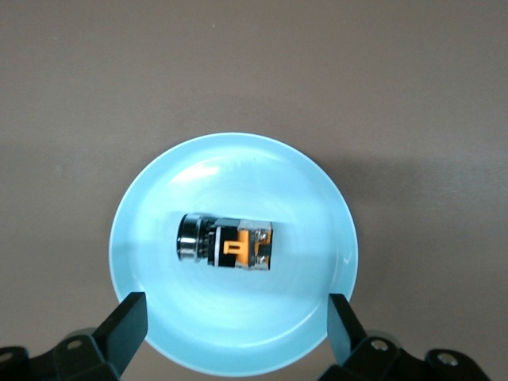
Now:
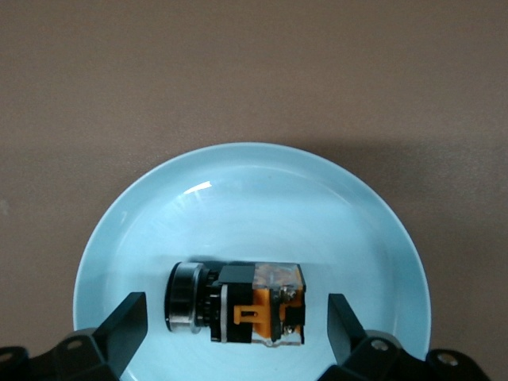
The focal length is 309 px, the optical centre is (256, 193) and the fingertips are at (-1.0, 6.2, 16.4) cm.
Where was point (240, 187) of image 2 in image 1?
[233, 165]
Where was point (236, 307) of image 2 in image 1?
[226, 242]
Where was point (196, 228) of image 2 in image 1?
[200, 191]
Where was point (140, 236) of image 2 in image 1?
[159, 196]
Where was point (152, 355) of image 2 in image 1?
[165, 280]
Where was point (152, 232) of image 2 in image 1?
[167, 194]
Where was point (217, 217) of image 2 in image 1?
[215, 185]
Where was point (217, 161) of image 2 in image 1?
[218, 145]
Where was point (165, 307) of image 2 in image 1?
[177, 243]
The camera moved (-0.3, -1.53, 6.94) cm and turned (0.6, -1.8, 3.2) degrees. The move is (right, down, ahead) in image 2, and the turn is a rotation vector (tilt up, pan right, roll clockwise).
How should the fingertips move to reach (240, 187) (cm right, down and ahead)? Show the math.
In image 1: (233, 165)
Lens distortion: small
With the camera's turn undone = (233, 165) rotated by (-0.6, 1.8, -3.2) degrees = (241, 169)
Shift in y = 169 - 187 = -18 px
Pixels from centre = 169 - 193 = -24 px
Depth = (focal length × move down - pixels from centre × move ahead) / shift = (309 × (-1.53) - (-24) × 6.94) / (-18) = (-472.77 - (-166.56)) / (-18) = -306.21 / (-18) = 17.0 cm
Right of the camera = (x - centre x) × depth / focal length = (240 - 256) × 17.0 / 309 = -0.9 cm
Down from the camera = (y - centre y) × depth / focal length = (187 - 193) × 17.0 / 309 = -0.3 cm
From the fingertips = (right, down, depth) - fingertips = (-0.9, -0.3, 17.0) - (-1.0, 6.2, 16.4) = (0.1, -6.5, 0.6) cm
Between the fingers? no
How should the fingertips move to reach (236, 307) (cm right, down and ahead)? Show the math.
In image 1: (226, 242)
Lens distortion: small
With the camera's turn undone = (226, 242) rotated by (-0.6, 1.8, -3.2) degrees = (239, 247)
Shift in y = 247 - 307 = -60 px
Pixels from centre = 247 - 193 = 54 px
Depth = (focal length × move down - pixels from centre × move ahead) / shift = (309 × (-1.53) - 54 × 6.94) / (-60) = (-472.77 - 374.76) / (-60) = -847.53 / (-60) = 14.1 cm
Right of the camera = (x - centre x) × depth / focal length = (236 - 256) × 14.1 / 309 = -0.9 cm
Down from the camera = (y - centre y) × depth / focal length = (307 - 193) × 14.1 / 309 = 5.2 cm
From the fingertips = (right, down, depth) - fingertips = (-0.9, 5.2, 14.1) - (-1.0, 6.2, 16.4) = (0.1, -1.0, -2.3) cm
Between the fingers? maybe
